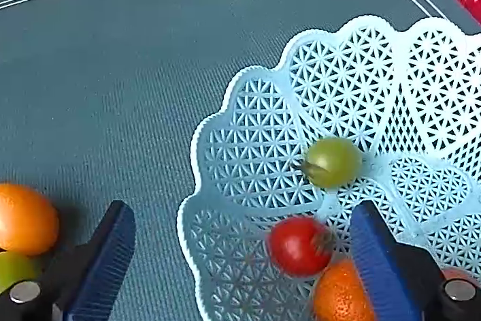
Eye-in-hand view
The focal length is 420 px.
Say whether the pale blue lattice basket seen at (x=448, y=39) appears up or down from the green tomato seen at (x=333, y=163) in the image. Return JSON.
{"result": "up"}
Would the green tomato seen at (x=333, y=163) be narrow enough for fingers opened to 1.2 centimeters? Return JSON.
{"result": false}
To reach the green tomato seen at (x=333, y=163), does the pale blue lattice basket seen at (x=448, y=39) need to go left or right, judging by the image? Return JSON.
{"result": "left"}
